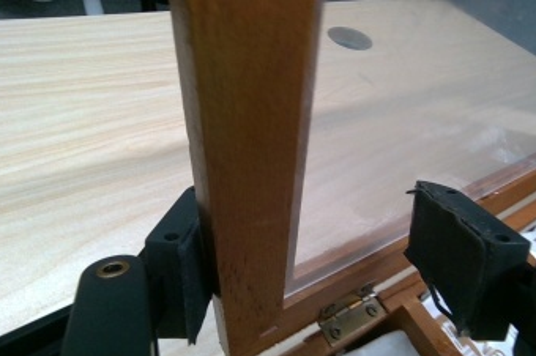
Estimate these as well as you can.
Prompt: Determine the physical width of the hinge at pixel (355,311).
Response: Around 12 millimeters.

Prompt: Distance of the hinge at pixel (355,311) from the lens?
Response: Around 118 millimeters.

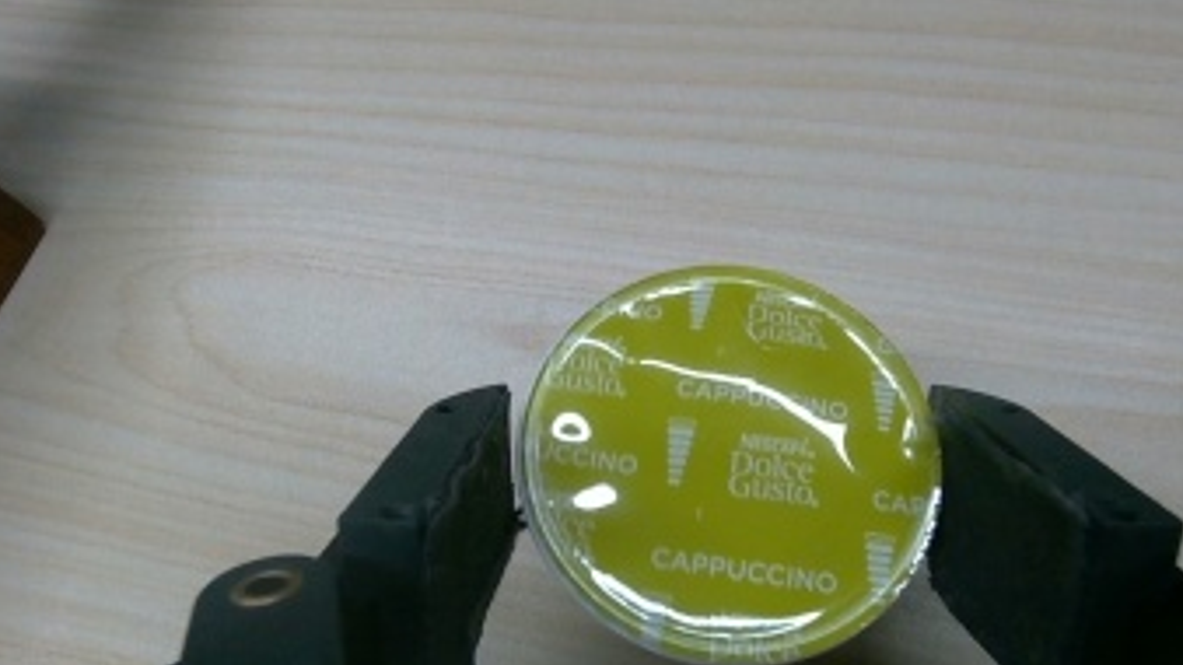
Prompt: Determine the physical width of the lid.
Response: Around 45 millimeters.

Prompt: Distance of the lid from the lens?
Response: Around 82 millimeters.

